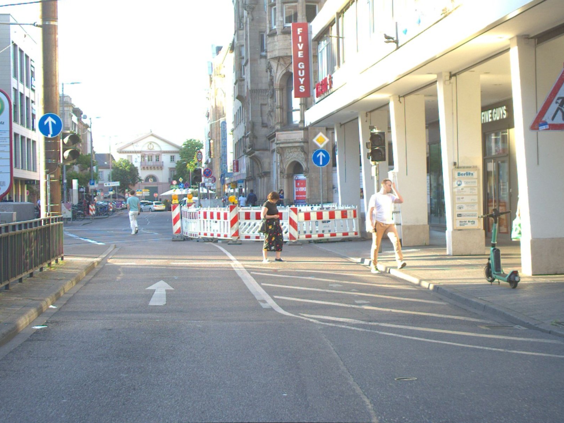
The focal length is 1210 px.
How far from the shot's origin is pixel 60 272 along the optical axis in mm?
21842

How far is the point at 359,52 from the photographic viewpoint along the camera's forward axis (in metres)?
38.6

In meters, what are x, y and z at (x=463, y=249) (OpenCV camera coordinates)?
(4.05, 0.84, 27.10)

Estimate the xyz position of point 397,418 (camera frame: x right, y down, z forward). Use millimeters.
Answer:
(807, 1441, 8458)

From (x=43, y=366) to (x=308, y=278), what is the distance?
1207cm

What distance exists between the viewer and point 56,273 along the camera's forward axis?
21536mm

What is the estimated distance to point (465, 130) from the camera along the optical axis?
89.0 feet

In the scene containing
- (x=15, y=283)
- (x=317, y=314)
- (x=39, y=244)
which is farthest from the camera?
(x=39, y=244)

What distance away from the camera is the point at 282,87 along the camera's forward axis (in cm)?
7503

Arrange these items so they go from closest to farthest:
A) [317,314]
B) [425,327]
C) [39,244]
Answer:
[425,327] < [317,314] < [39,244]

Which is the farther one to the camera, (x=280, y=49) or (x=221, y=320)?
(x=280, y=49)

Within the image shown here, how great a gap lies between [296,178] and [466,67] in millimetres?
44002

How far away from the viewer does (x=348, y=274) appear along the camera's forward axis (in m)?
23.8

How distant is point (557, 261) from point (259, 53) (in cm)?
5978

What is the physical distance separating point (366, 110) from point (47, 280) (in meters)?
20.4

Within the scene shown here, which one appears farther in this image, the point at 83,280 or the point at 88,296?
the point at 83,280

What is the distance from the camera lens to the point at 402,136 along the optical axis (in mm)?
33333

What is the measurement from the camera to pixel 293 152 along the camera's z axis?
69500 mm

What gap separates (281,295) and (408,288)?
2774 millimetres

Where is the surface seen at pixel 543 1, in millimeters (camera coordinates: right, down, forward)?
(3724, -2976, 17245)

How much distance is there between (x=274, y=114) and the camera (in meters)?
79.9

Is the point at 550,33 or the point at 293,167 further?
the point at 293,167

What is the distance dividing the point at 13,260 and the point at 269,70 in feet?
208
